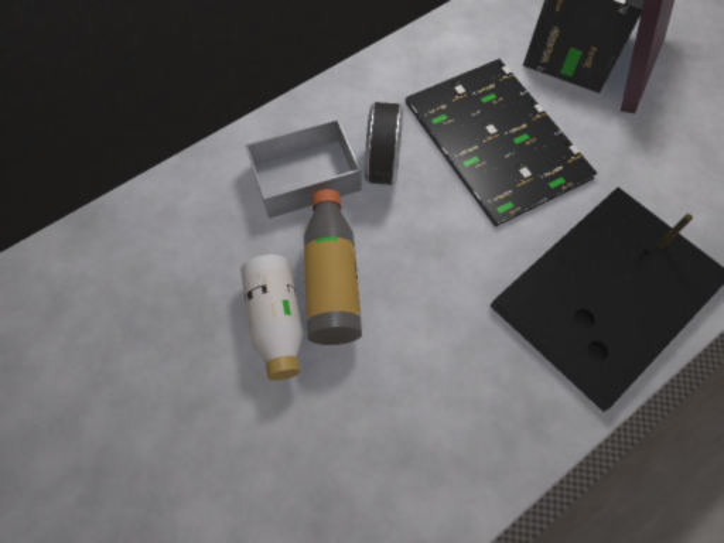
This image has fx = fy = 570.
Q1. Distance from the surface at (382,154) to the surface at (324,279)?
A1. 14.2 cm

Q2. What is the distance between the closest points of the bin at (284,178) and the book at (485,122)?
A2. 9.6 cm

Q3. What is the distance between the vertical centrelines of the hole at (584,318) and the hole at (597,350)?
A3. 3.3 cm

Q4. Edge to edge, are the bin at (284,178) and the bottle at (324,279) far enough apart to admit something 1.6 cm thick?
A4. No

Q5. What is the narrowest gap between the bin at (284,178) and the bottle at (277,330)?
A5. 7.0 cm

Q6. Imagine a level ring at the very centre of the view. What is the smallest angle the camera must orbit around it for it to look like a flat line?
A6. 64 degrees

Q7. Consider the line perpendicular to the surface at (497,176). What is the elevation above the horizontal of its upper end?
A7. 90 degrees

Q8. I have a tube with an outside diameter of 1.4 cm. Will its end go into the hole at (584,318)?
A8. Yes

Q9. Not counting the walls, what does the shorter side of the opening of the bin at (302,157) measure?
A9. 7.0 cm

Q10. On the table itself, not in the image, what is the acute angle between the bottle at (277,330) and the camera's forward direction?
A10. 13 degrees

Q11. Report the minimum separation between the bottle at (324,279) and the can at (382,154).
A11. 3.3 cm

